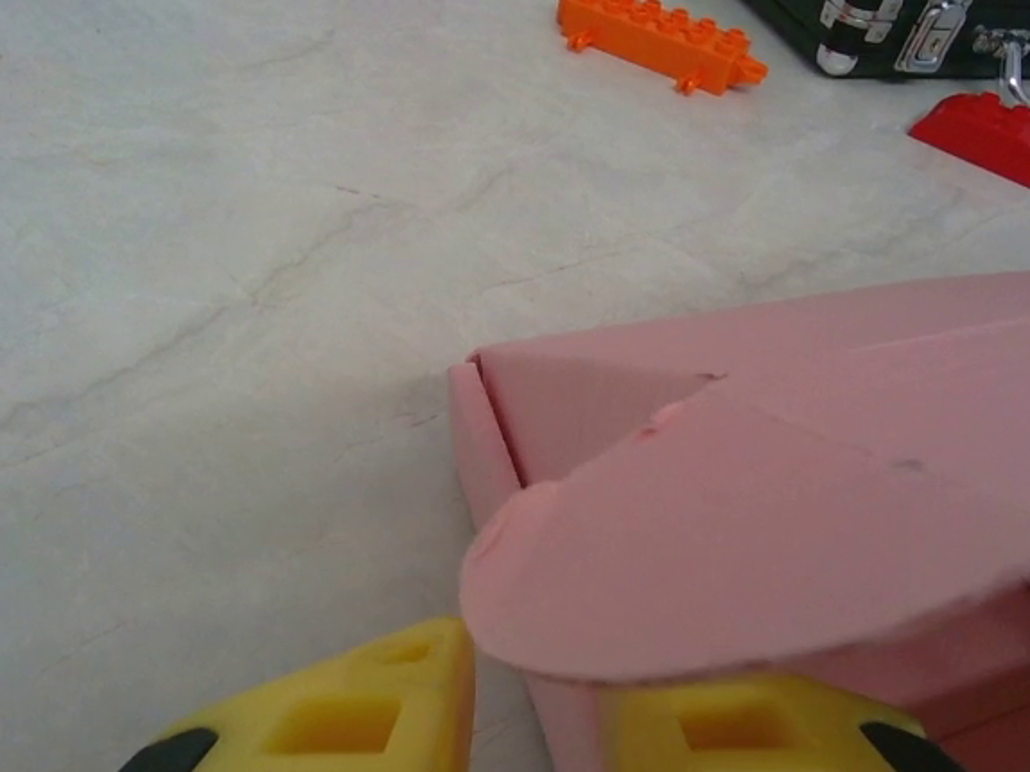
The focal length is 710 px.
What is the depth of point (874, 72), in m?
0.39
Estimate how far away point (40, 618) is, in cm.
15.4
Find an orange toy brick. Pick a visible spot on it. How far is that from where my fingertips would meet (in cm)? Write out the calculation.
Where the fingertips would meet: at (534, 656), depth ≈ 9.3 cm
Orange toy brick: at (691, 51), depth ≈ 35.5 cm
Ahead = object depth − fingertip depth = 35.5 − 9.3 = 26.2 cm
Right of the fingertips ≈ 8.2 cm
Down from the fingertips ≈ -20.7 cm
Distance = √(ahead² + right² + down²) = √(26.2² + 8.2² + (-20.7)²) = 34.4 cm
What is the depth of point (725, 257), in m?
0.27
